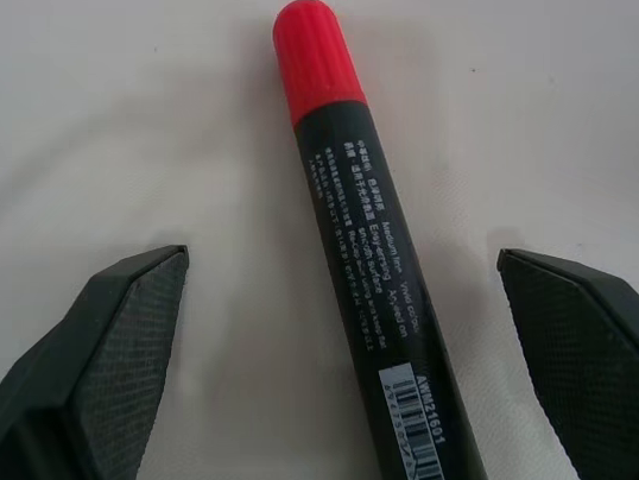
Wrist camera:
Input: the spot at pixel (163, 122) further than 26 cm from cam
True or false?
Output: false
Input: Measure the straight-line distance from the spot at pixel (68, 219) to the spot at pixel (163, 122). [cm]
Output: 3.2
Input: Please give distance of the spot at pixel (359, 443) from the spot at pixel (177, 124). [cm]
Output: 8.3
Input: How far from the camera would you say the spot at pixel (68, 219) is (cm)?
Output: 10.6
Input: Of the spot at pixel (359, 443) and the spot at pixel (163, 84), which is a longer way from the camera?
Output: spot at pixel (163, 84)
Input: how far away is the spot at pixel (177, 124) from the camera in this shot
[cm]
Output: 11.3
